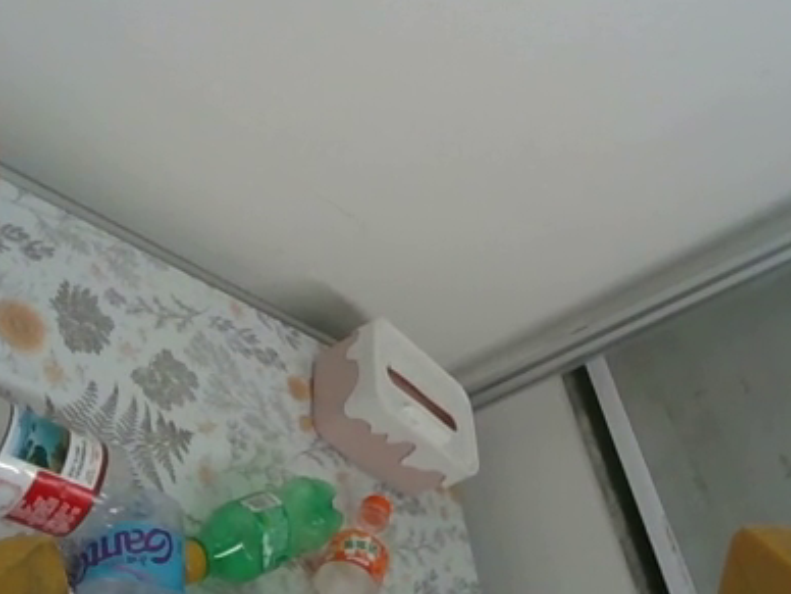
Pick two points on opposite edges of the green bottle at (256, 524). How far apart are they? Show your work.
Actual span ≈ 5.7 cm
Edge pixels: (247, 497), (272, 568)
Apparent span = √((272 - 247)² + (568 - 497)²) = 75 px
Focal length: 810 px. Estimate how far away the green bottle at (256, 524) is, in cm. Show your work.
Depth = focal length × actual span / apparent span = 810 × 5.7 / 75 = 61.6 cm
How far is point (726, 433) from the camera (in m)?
0.96
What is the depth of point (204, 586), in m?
0.61
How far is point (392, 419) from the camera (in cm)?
79.8
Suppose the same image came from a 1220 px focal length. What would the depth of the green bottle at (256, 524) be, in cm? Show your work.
Depth = focal length × actual span / apparent span = 1220 × 5.7 / 75 = 92.7 cm
